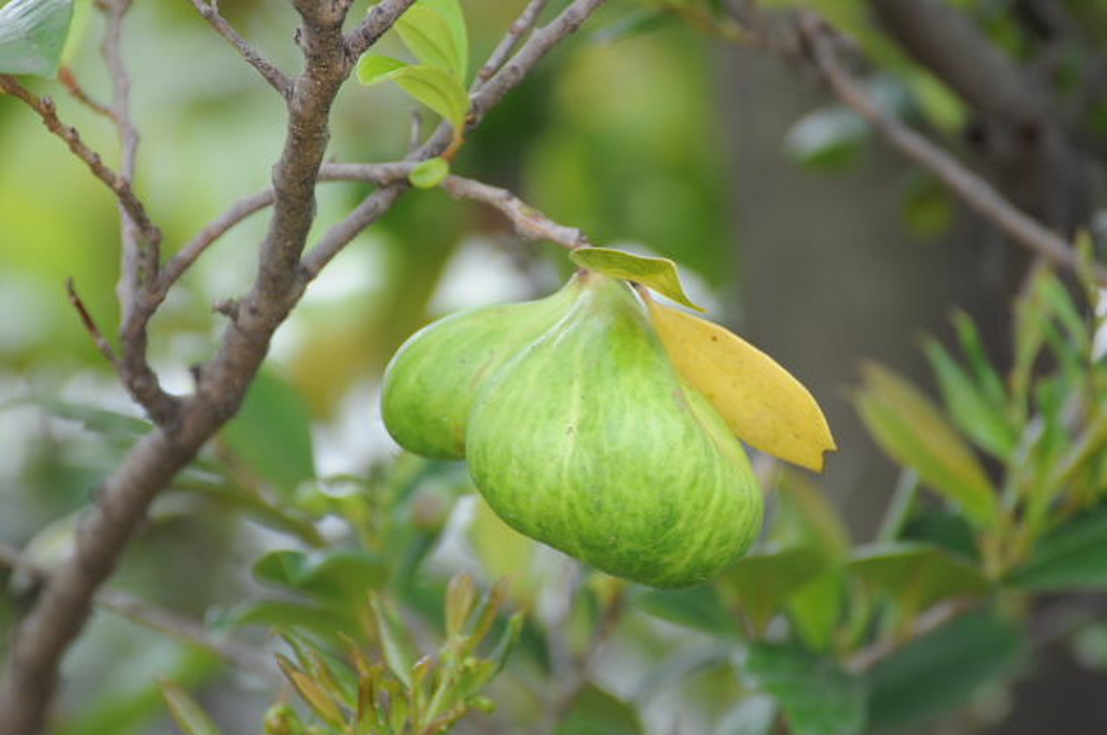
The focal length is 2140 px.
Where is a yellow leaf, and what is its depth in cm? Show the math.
Location: (746, 388)
Endpoints: (649, 305), (822, 453)
Size in the image = sqrt((822 - 649)^2 + (453 - 305)^2) = 228 px
Real size ≈ 4.6 cm
Depth = focal length * real size / size in the image = 2140 * 4.6 / 228 = 43.2 cm
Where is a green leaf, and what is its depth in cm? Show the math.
Location: (926, 443)
Endpoints: (865, 369), (995, 519)
Size in the image = sqrt((995 - 865)^2 + (519 - 369)^2) = 198 px
Real size ≈ 5.4 cm
Depth = focal length * real size / size in the image = 2140 * 5.4 / 198 = 58.4 cm
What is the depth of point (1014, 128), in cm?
71.0
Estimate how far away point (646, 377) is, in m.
0.416
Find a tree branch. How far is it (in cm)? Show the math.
Location: (936, 156)
Endpoints: (801, 31), (1106, 281)
Size in the image = sqrt((1106 - 801)^2 + (281 - 31)^2) = 394 px
Real size ≈ 11.5 cm
Depth = focal length * real size / size in the image = 2140 * 11.5 / 394 = 62.5 cm
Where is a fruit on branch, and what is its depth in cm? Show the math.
Location: (580, 431)
Endpoints: (417, 334), (753, 538)
Size in the image = sqrt((753 - 417)^2 + (538 - 334)^2) = 393 px
Real size ≈ 7.5 cm
Depth = focal length * real size / size in the image = 2140 * 7.5 / 393 = 40.8 cm
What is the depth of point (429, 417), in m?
0.440
